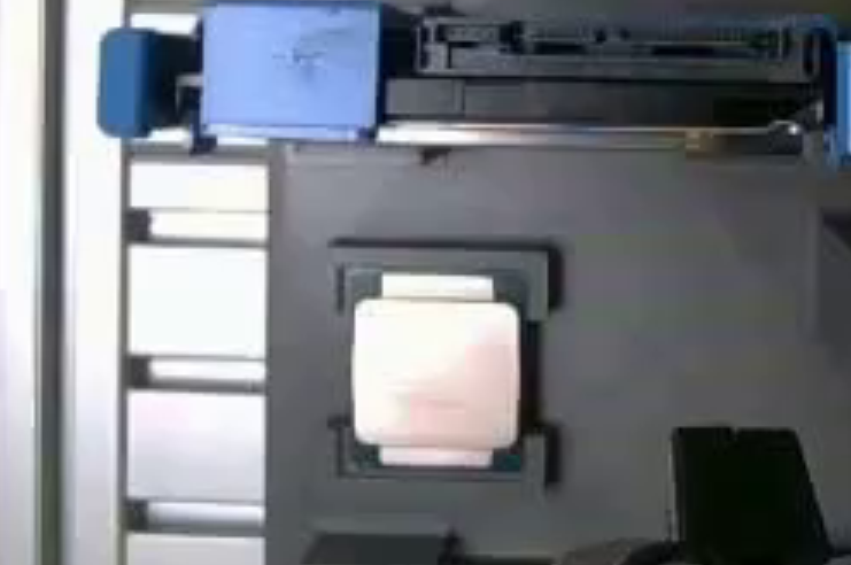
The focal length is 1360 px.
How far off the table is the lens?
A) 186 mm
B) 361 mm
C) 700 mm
B
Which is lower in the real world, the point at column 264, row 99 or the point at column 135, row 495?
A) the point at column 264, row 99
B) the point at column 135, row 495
B
